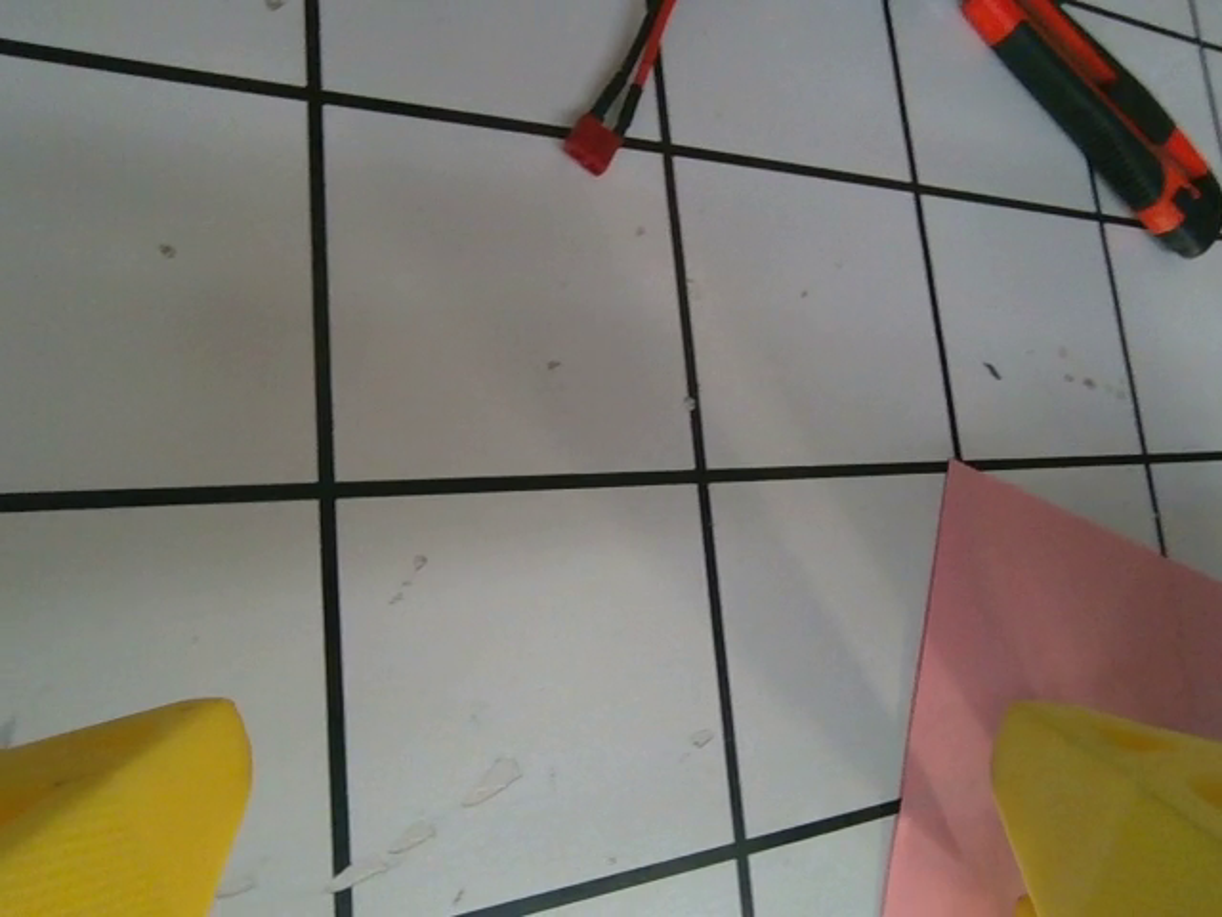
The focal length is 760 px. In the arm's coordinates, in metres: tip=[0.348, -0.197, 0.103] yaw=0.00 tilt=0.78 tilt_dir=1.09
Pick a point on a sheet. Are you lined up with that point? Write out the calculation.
Sheet: pixel (1068, 614)
Where the gripper would land if lowered vertically: (450, 683)
Offset right in the picture ~ 0.214 m
Offset up in the picture ~ 0.016 m
Picture right, in the arm's axes = (cos(yaw), sin(yaw)) = (cos(0.00), sin(0.00)) = (1.000, 0.000)
Picture up, in the arm's axes = (-sin(yaw), cos(yaw)) = (0.000, 1.000)
Move = offset right * picture right + offset up * picture up = 0.214 * (1.000, 0.000) + 0.016 * (0.000, 1.000) = (0.214, 0.016) m
New position = tip + move = (0.348, -0.197) + (0.214, 0.016) = (0.562, -0.181) m
Distance to move = sqrt(0.214**2 + 0.016**2) = 0.215 m
Lined up (within 0.02 m)? 0.215 >= 0.02, so no
